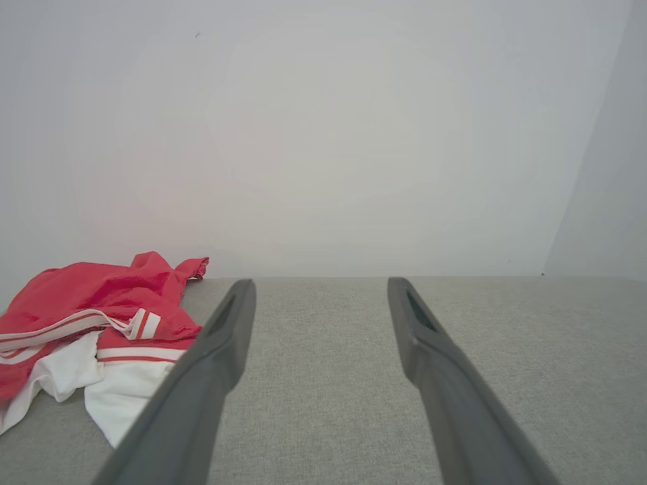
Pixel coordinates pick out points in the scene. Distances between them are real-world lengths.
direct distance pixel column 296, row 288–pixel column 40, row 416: 24.8 cm
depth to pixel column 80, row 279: 33.0 cm
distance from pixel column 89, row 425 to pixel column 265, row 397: 13.3 cm
